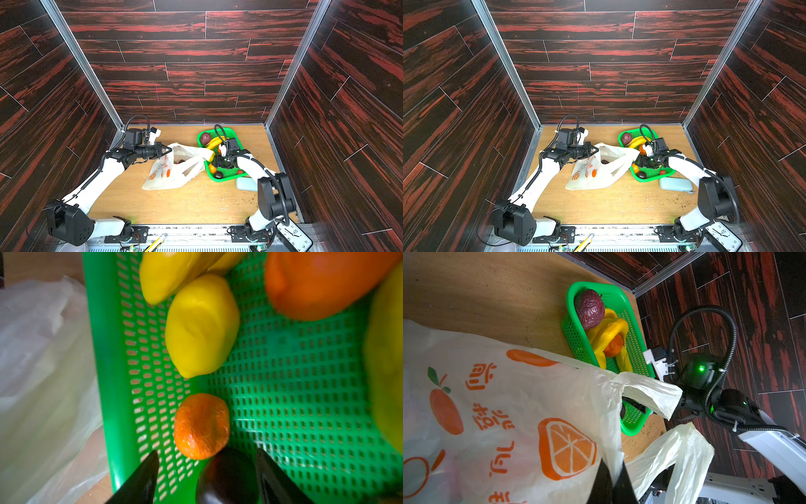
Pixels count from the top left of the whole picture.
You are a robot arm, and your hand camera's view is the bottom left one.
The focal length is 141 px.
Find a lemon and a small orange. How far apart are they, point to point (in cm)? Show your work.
Lemon: pixel (200, 326), depth ≈ 11.0 cm
Small orange: pixel (201, 426), depth ≈ 12.8 cm
Offset across the image ≈ 7.9 cm
Depth offset = 12.8 - 11.0 = 1.8 cm
Distance = sqrt(offset across the image^2 + depth offset^2) = sqrt(7.9^2 + 1.8^2) = 8.1 cm
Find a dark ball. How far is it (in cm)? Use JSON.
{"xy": [226, 476], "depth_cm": 12.8}
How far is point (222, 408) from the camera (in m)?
0.143
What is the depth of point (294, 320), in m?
0.133
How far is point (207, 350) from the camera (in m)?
0.115
